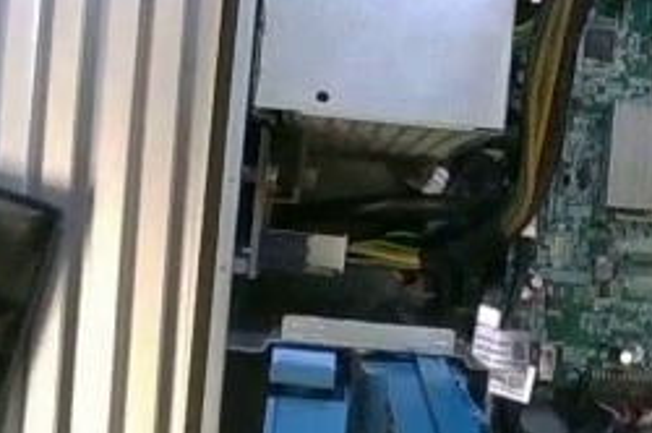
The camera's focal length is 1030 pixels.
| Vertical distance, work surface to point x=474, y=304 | 7.4 cm |
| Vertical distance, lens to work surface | 41.9 cm |
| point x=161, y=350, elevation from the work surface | 0.0 cm |
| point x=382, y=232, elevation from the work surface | 8.9 cm |
